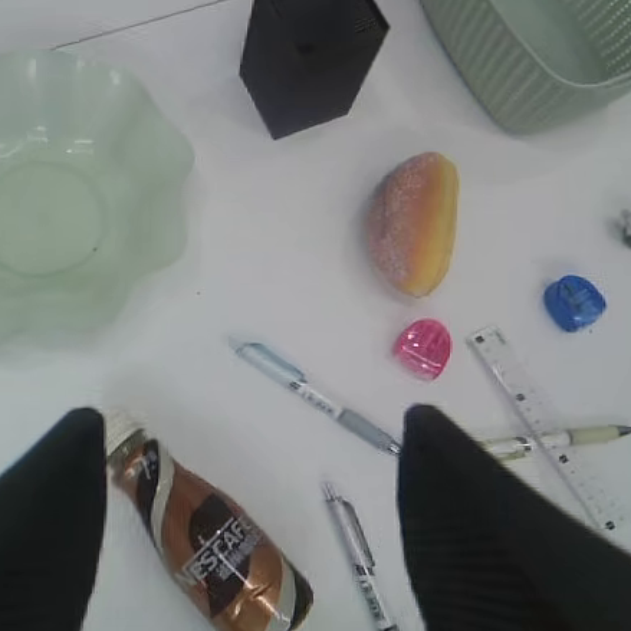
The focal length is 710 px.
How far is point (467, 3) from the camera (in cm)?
56.6
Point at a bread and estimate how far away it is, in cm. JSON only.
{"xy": [414, 209], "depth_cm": 50.3}
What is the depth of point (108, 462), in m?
0.44
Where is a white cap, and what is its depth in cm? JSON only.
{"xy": [120, 424], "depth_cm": 45.0}
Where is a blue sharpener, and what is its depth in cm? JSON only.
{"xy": [574, 301], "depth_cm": 53.7}
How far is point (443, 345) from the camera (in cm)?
51.6
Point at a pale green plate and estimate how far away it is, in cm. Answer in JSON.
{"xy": [20, 186], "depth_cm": 53.7}
